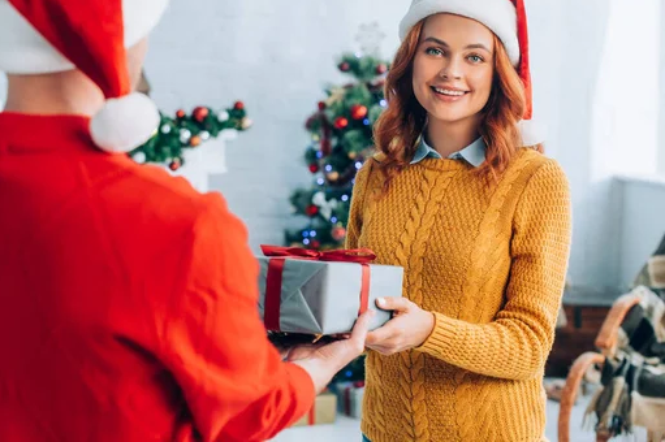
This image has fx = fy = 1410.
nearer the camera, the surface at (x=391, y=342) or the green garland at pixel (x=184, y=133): the surface at (x=391, y=342)
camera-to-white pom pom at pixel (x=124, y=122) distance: 5.2ft
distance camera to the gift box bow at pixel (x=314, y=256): 7.2ft
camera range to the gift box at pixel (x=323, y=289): 7.0ft
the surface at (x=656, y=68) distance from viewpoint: 19.0ft
